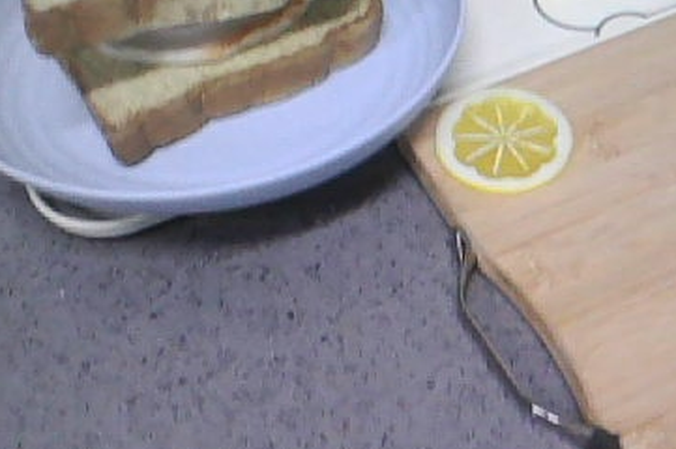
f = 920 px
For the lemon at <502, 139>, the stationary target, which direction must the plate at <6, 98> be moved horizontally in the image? Right.
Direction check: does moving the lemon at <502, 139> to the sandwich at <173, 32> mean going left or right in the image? Left.
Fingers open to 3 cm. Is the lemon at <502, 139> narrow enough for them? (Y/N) N.
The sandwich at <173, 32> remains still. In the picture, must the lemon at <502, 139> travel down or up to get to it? Up.
